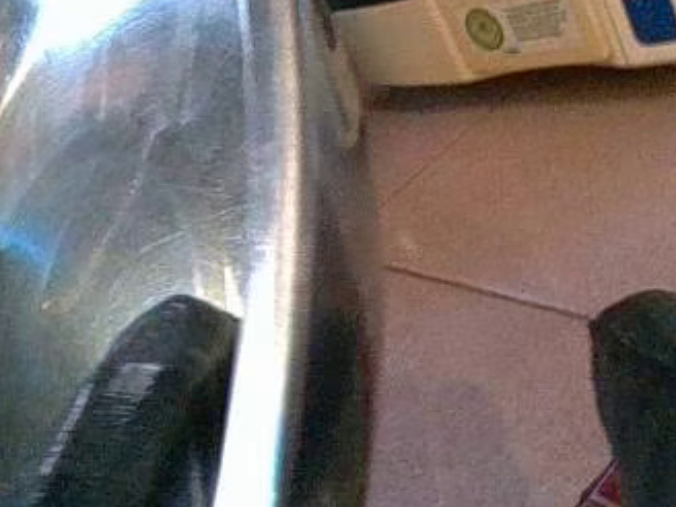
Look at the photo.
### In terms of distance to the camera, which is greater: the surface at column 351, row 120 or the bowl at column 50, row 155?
bowl at column 50, row 155

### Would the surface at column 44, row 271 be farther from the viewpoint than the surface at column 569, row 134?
nope

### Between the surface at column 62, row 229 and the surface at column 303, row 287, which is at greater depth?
surface at column 62, row 229

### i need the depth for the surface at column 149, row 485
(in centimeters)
6.4

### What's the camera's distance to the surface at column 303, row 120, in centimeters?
6.7

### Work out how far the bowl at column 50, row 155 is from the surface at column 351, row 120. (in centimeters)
10.5

